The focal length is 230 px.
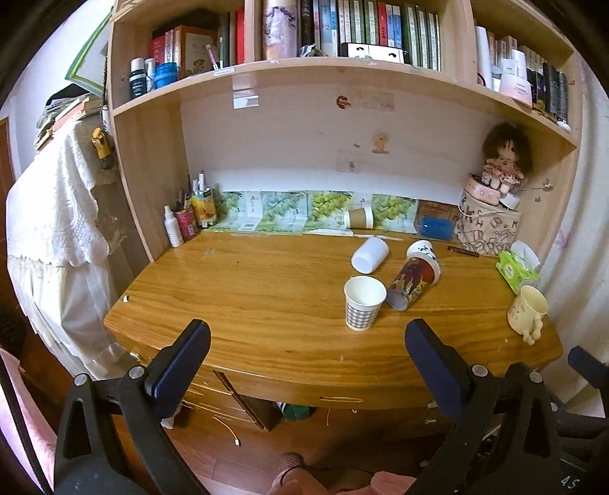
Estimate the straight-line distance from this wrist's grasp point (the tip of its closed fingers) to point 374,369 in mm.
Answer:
285

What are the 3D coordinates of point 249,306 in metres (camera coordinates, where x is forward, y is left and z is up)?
(0.464, 0.115, -0.107)

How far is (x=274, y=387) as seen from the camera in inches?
14.29

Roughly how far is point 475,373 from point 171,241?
30.34 inches

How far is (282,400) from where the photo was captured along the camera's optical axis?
1.397ft

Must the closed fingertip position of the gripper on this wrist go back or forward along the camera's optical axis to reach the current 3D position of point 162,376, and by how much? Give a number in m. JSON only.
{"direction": "back", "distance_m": 0.066}

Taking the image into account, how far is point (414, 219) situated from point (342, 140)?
1.144ft

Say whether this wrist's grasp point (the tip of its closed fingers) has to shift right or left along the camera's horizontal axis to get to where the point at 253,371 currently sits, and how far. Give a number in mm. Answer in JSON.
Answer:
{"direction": "left", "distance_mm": 84}

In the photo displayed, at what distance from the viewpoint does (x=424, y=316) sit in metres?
0.426

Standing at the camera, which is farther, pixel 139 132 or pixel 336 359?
pixel 139 132

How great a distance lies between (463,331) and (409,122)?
0.562 meters

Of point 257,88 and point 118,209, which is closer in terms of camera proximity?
point 118,209

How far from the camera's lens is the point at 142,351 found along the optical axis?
406mm

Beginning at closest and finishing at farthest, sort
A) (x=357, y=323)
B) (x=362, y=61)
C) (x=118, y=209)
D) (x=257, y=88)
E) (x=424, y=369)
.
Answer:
(x=424, y=369) < (x=362, y=61) < (x=357, y=323) < (x=118, y=209) < (x=257, y=88)

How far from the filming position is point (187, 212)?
2.153ft

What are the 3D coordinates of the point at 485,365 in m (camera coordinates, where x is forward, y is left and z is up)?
(0.306, -0.341, -0.209)

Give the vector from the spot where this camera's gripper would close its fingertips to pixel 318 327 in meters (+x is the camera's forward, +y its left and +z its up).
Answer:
(0.290, -0.026, -0.101)

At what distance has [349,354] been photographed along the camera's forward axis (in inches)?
14.54

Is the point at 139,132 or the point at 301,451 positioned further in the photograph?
the point at 301,451

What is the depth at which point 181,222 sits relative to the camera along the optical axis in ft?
2.146

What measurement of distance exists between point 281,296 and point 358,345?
7.59 inches

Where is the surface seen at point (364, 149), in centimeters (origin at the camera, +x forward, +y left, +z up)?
(62.0, -17.2, 30.6)

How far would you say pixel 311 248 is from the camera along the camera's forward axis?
63.2cm

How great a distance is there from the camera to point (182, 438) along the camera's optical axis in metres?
0.708

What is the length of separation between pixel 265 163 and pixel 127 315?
0.586 m

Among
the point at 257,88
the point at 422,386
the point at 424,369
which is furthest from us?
the point at 257,88

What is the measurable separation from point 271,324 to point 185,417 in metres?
0.886
